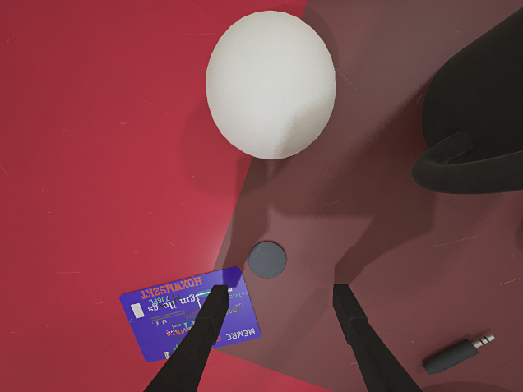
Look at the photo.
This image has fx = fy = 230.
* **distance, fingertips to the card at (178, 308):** 7.2 centimetres.
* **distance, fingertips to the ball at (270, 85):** 10.9 centimetres.
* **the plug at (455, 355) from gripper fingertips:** 12.1 centimetres.
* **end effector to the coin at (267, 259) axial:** 1.3 centimetres.
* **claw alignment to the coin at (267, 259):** Left: 0.8 centimetres, up: 1.7 centimetres.
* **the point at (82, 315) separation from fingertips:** 14.1 centimetres.
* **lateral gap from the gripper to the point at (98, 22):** Left: 10.1 centimetres.
